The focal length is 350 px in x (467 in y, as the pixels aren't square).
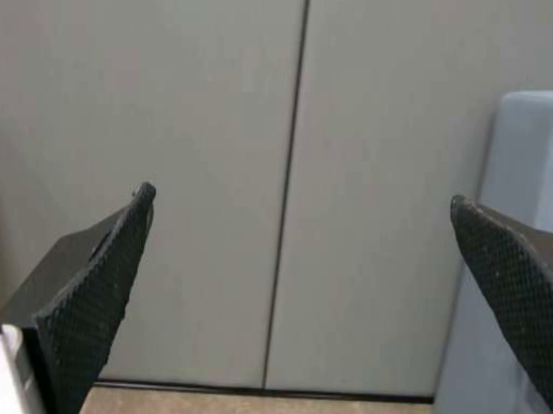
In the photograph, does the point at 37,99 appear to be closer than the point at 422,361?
Yes

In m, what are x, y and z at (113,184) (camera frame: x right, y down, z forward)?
(-0.295, -0.031, 0.628)

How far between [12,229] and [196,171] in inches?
13.29

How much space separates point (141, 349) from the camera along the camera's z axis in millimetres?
701

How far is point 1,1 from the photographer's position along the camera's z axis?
55.1cm

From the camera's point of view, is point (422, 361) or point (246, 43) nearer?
point (246, 43)

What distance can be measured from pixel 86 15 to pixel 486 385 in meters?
0.841

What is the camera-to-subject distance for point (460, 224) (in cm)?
11.8

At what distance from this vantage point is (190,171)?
0.640 m

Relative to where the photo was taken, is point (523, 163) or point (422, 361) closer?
point (523, 163)

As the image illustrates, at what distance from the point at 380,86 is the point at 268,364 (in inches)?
18.86

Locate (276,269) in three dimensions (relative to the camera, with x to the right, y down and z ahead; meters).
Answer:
(-0.002, 0.096, 0.699)

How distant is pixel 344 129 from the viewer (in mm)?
654

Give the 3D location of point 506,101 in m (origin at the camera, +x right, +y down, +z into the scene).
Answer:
(0.410, -0.141, 0.619)

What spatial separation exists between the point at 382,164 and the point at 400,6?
0.703 feet

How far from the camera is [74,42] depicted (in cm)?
57.5

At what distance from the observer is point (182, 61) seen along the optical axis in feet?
1.974

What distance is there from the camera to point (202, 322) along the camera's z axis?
70.4cm

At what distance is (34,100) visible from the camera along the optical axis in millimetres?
585

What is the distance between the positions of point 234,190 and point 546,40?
24.71 inches

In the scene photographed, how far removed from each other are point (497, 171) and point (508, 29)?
0.202m
